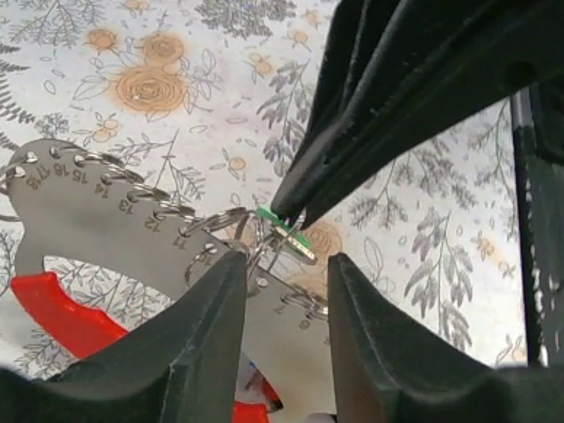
How far is the spot at pixel (38, 346) from where the picture was taken, in m?
About 0.240 meters from the camera.
How far is the spot at pixel (66, 104) from where the picture was taken, in m?
About 0.325 meters from the camera.
How far is the spot at pixel (378, 334) from where the picture was taken, in m?
About 0.090 meters from the camera.
How far is the spot at pixel (472, 209) from where the picture was taken, in m?
About 0.328 meters from the camera.
How far is the spot at pixel (367, 416) from where the picture was taken, in m?
About 0.072 meters from the camera.
